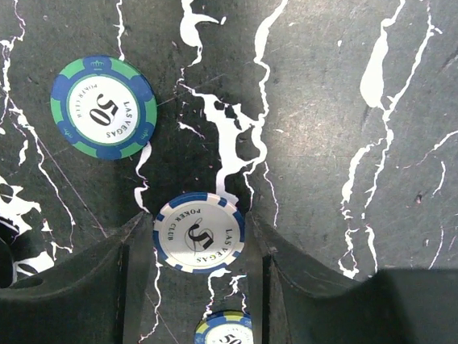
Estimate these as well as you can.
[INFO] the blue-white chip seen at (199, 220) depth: 5.8 inches
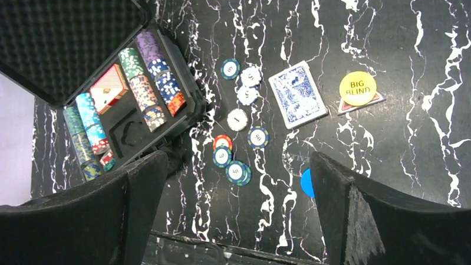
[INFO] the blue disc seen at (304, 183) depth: 15.6 inches
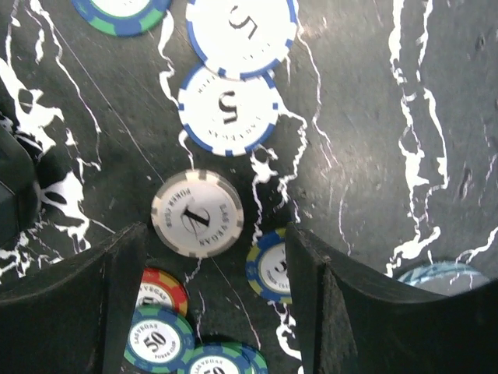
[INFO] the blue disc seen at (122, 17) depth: 4.9 inches
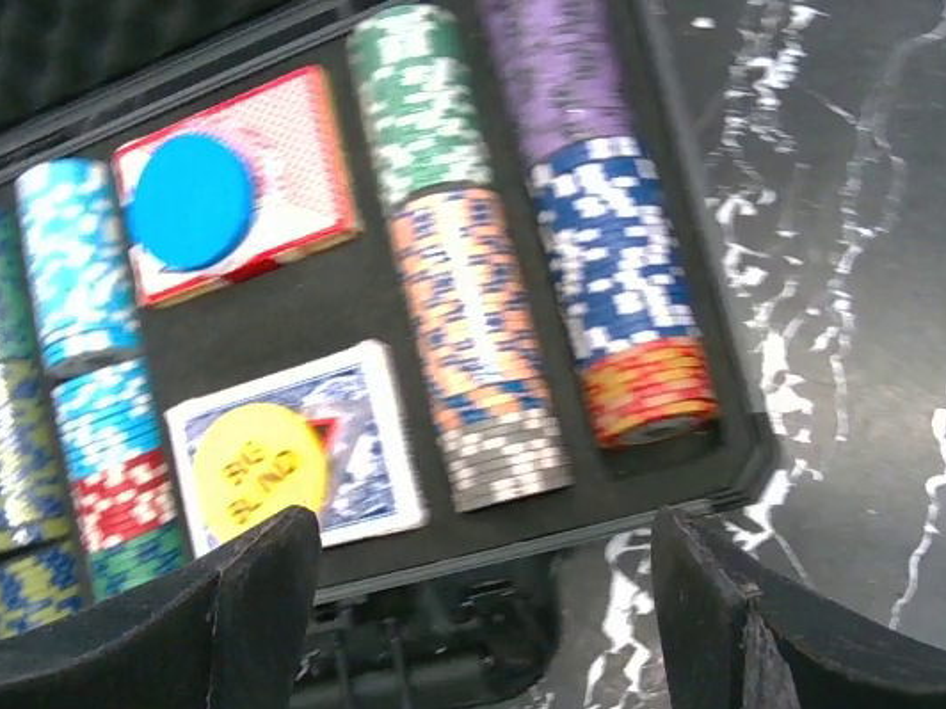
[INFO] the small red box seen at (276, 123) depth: 9.9 inches
